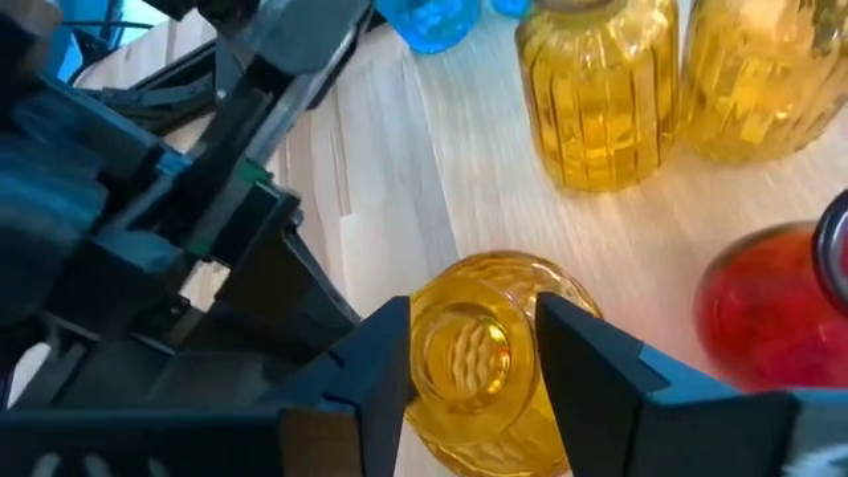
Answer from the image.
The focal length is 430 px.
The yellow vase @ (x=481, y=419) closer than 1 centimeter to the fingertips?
no
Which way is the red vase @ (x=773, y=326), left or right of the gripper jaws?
right
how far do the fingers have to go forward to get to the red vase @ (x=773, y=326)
around 1.7 centimeters
